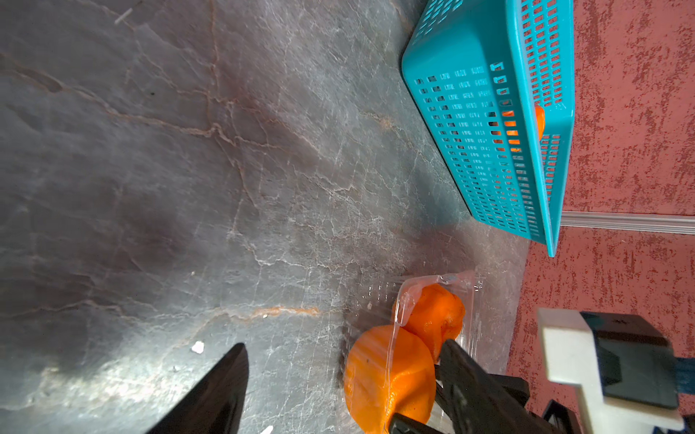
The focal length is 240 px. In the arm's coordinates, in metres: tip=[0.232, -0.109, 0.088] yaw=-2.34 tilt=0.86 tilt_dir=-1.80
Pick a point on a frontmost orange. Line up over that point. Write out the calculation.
Frontmost orange: at (382, 392)
Spot straight below the gripper: (255, 295)
Offset right in the image: about 0.066 m
Offset up in the image: about -0.070 m
Image right, in the arm's axes = (cos(yaw), sin(yaw)) = (cos(-2.34), sin(-2.34)) = (-0.696, -0.718)
Image up, in the arm's axes = (-sin(yaw), cos(yaw)) = (0.718, -0.696)
Move = offset right * image right + offset up * image up = 0.066 * (-0.696, -0.718) + (-0.070) * (0.718, -0.696) = (-0.096, 0.001) m
New position = tip + move = (0.232, -0.109) + (-0.096, 0.001) = (0.136, -0.108) m
Length of the move = sqrt((-0.096)^2 + 0.001^2) = 0.096 m
Lined up to begin with (within 0.02 m)? 0.096 >= 0.02, so no
